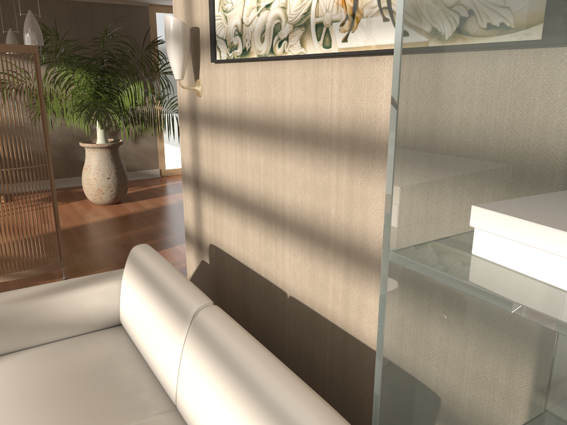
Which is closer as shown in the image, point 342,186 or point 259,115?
point 342,186

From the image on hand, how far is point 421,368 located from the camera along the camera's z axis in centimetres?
54

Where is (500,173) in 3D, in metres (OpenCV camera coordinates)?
(0.24, -0.04, 0.54)

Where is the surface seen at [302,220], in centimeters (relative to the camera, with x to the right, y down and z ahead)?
(7, 3, 174)

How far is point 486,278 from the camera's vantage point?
41cm

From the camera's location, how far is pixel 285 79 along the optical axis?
67.0 inches

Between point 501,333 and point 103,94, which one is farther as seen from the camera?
point 103,94

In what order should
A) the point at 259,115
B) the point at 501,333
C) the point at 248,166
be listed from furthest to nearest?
the point at 248,166 > the point at 259,115 > the point at 501,333

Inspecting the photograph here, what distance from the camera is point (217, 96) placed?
7.15 feet

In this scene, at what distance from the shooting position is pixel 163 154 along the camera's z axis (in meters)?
7.30

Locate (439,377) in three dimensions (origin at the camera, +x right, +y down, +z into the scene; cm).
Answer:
(18, 19, 57)

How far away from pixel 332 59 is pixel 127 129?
462 centimetres

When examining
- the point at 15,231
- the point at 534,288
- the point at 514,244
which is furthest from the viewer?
the point at 15,231

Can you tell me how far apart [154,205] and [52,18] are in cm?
274

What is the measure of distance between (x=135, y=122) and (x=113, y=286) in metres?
3.85

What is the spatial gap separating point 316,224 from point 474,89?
3.92 ft

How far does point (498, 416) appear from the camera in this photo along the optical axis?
66 centimetres

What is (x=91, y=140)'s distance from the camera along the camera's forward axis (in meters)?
5.78

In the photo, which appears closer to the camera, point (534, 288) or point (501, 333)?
point (534, 288)

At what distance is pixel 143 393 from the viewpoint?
5.54 feet

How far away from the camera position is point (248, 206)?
2071 mm

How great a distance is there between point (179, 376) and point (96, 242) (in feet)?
10.4

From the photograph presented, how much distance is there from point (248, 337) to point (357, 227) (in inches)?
18.0
